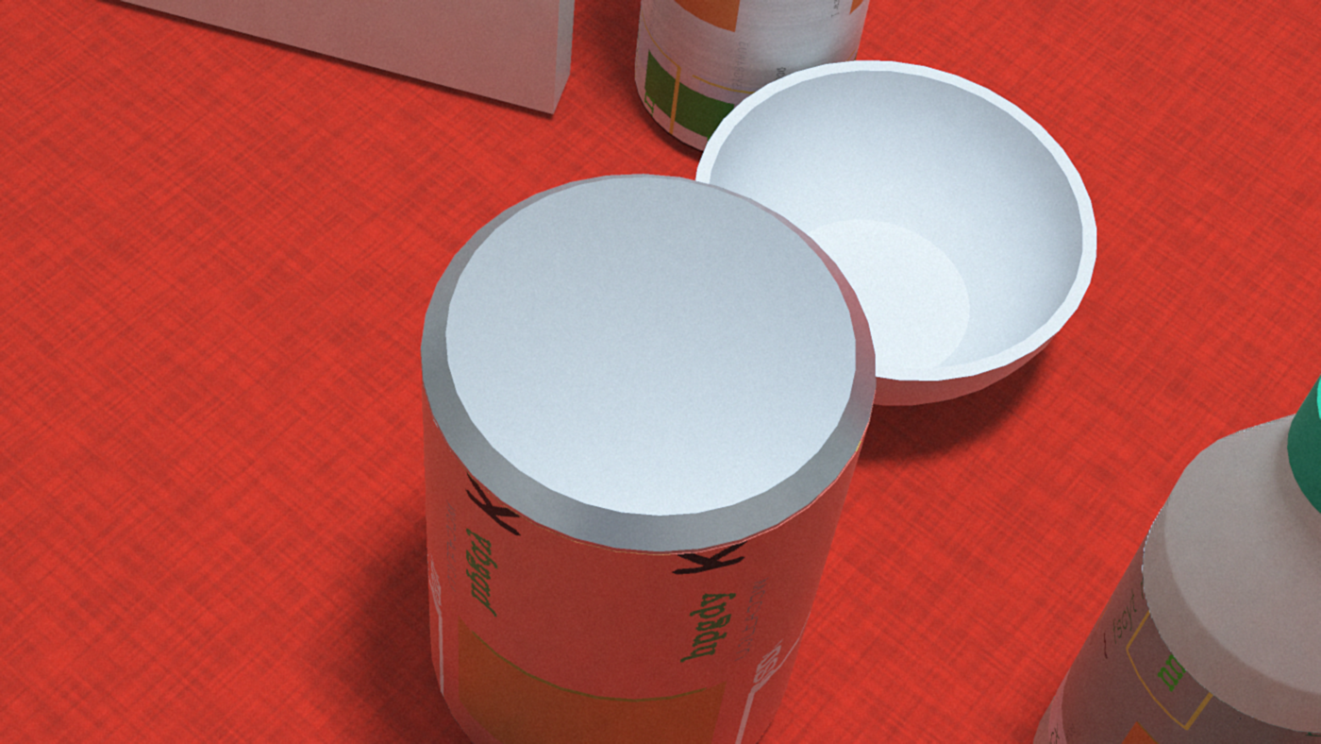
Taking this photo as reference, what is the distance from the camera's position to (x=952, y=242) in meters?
0.470

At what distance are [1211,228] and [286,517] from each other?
0.762 feet

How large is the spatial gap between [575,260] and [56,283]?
0.568 ft

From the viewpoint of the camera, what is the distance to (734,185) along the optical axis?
0.454 metres

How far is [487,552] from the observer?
32.3cm

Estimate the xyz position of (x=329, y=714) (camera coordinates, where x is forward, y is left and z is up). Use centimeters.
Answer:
(39.7, 6.6, -6.8)

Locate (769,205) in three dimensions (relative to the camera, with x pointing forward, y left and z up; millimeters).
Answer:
(464, -25, 39)

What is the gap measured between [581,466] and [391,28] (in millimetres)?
204

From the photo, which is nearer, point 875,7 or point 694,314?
point 694,314

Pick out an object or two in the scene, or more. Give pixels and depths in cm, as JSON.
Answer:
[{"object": "bowl", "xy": [920, 213], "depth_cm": 47.3}]

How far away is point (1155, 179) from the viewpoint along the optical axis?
1.620 feet

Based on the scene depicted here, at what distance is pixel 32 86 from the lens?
48.2 centimetres

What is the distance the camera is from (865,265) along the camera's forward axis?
46.6cm

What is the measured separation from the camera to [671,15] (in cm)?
45.4

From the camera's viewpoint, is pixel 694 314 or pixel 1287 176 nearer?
pixel 694 314

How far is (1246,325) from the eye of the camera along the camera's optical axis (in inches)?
18.53

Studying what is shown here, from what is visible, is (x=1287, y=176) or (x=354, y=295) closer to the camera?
(x=354, y=295)

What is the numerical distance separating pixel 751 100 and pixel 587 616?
6.50 inches
